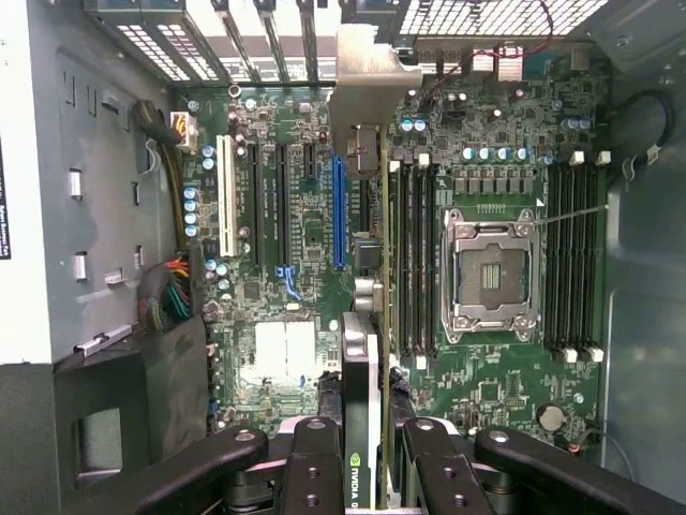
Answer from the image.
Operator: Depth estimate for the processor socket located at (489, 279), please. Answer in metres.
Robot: 0.322 m
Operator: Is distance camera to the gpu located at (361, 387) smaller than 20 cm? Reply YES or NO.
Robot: YES
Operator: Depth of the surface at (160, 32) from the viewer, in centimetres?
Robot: 22.1 cm
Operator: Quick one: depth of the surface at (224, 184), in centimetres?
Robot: 30.2 cm
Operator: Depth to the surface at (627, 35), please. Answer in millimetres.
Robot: 244 mm
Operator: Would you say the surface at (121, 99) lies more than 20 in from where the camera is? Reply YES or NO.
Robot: NO
